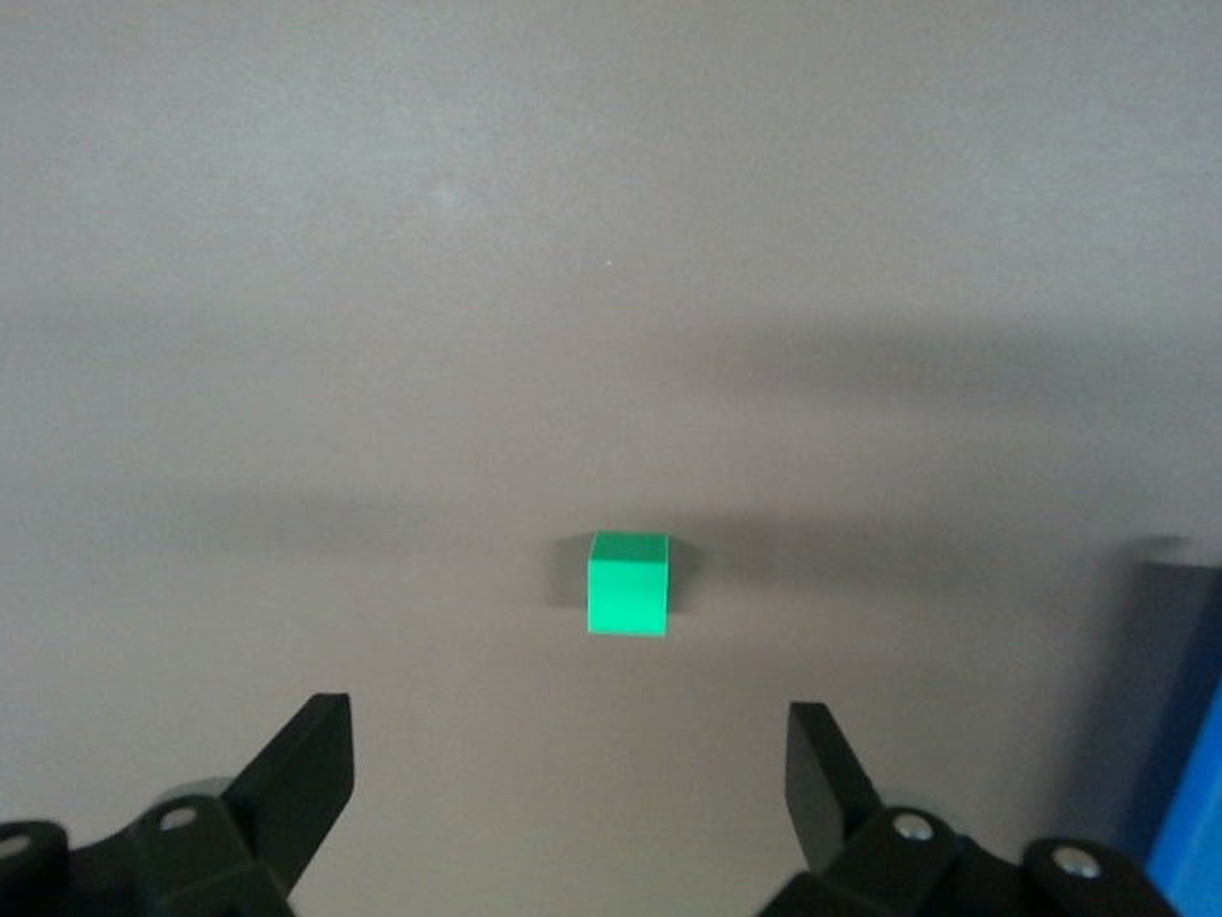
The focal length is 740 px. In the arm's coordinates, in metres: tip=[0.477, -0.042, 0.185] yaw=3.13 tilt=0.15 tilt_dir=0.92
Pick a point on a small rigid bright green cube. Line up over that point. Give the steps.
Small rigid bright green cube: at (631, 562)
Going straight down, the gripper lands at: (629, 518)
Offset right in the picture ≈ 0.002 m
Offset up in the picture ≈ -0.010 m
Picture right, in the arm's axes = (cos(yaw), sin(yaw)) = (cos(3.13), sin(3.13)) = (-1.000, 0.012)
Picture up, in the arm's axes = (-sin(yaw), cos(yaw)) = (-0.012, -1.000)
Move = offset right × picture right + offset up × picture up = 0.002 × (-1.000, 0.012) + (-0.010) × (-0.012, -1.000) = (-0.002, 0.010) m
New position = tip + move = (0.477, -0.042) + (-0.002, 0.010) = (0.475, -0.032) m
Distance to move = √((-0.002)² + 0.010²) = 0.010 m
Lined up to begin with (within 0.02 m)? 0.010 < 0.02, so yes
